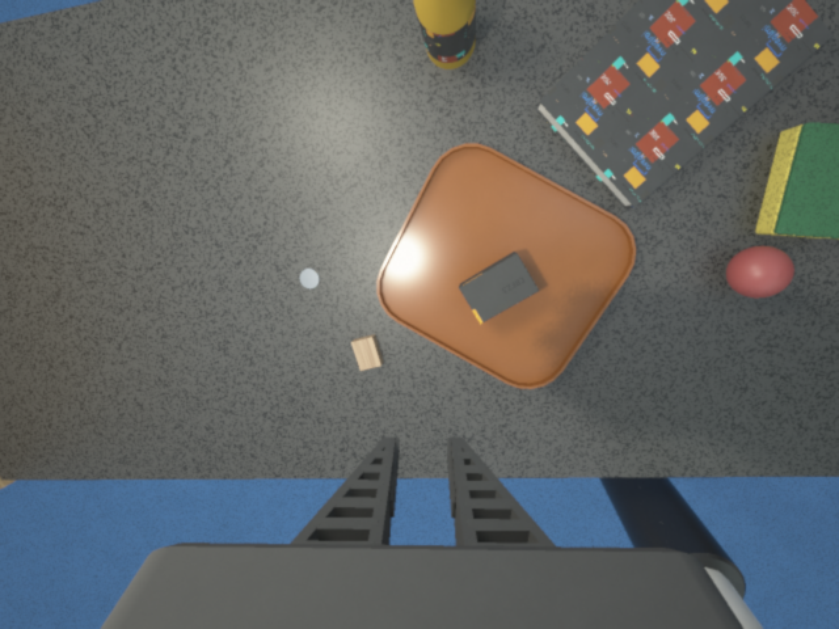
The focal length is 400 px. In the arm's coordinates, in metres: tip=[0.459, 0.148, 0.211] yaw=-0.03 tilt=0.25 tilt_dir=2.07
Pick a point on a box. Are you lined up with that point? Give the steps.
Box: pixel (498, 287)
Spot straight below the gripper: (457, 305)
Offset right in the picture ≈ 0.040 m
Offset up in the picture ≈ 0.025 m
Picture right, in the arm's axes = (cos(yaw), sin(yaw)) = (cos(-0.03), sin(-0.03)) = (1.000, -0.030)
Picture up, in the arm's axes = (-sin(yaw), cos(yaw)) = (0.030, 1.000)
Move = offset right × picture right + offset up × picture up = 0.040 × (1.000, -0.030) + 0.025 × (0.030, 1.000) = (0.041, 0.024) m
Goal = tip + move = (0.459, 0.148) + (0.041, 0.024) = (0.500, 0.172) m
Distance to move = √(0.041² + 0.024²) = 0.048 m
Lined up (within 0.02 m)? 0.048 ≥ 0.02, so no
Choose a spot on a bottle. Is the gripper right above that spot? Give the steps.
Bottle: pixel (447, 30)
Spot straight below the gripper: (457, 305)
Offset right in the picture ≈ -0.010 m
Offset up in the picture ≈ 0.231 m
Picture right, in the arm's axes = (cos(yaw), sin(yaw)) = (cos(-0.03), sin(-0.03)) = (1.000, -0.030)
Picture up, in the arm's axes = (-sin(yaw), cos(yaw)) = (0.030, 1.000)
Move = offset right × picture right + offset up × picture up = -0.010 × (1.000, -0.030) + 0.231 × (0.030, 1.000) = (-0.003, 0.231) m
Goal = tip + move = (0.459, 0.148) + (-0.003, 0.231) = (0.456, 0.379) m
Distance to move = √((-0.003)² + 0.231²) = 0.231 m
Lined up (within 0.02 m)? 0.231 ≥ 0.02, so no
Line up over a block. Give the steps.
Block: pixel (367, 351)
Spot straight below the gripper: (457, 305)
Offset right in the picture ≈ -0.096 m
Offset up in the picture ≈ -0.053 m
Picture right, in the arm's axes = (cos(yaw), sin(yaw)) = (cos(-0.03), sin(-0.03)) = (1.000, -0.030)
Picture up, in the arm's axes = (-sin(yaw), cos(yaw)) = (0.030, 1.000)
Move = offset right × picture right + offset up × picture up = -0.096 × (1.000, -0.030) + (-0.053) × (0.030, 1.000) = (-0.098, -0.050) m
Goal = tip + move = (0.459, 0.148) + (-0.098, -0.050) = (0.361, 0.098) m
Distance to move = √((-0.098)² + (-0.050)²) = 0.110 m
Already lined up (within 0.02 m)? 0.110 ≥ 0.02, so no
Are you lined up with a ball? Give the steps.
Ball: pixel (759, 271)
Spot straight below the gripper: (457, 305)
Offset right in the picture ≈ 0.260 m
Offset up in the picture ≈ 0.046 m
Picture right, in the arm's axes = (cos(yaw), sin(yaw)) = (cos(-0.03), sin(-0.03)) = (1.000, -0.030)
Picture up, in the arm's axes = (-sin(yaw), cos(yaw)) = (0.030, 1.000)
Move = offset right × picture right + offset up × picture up = 0.260 × (1.000, -0.030) + 0.046 × (0.030, 1.000) = (0.261, 0.038) m
Goal = tip + move = (0.459, 0.148) + (0.261, 0.038) = (0.720, 0.186) m
Distance to move = √(0.261² + 0.038²) = 0.264 m
Lined up (within 0.02 m)? 0.264 ≥ 0.02, so no
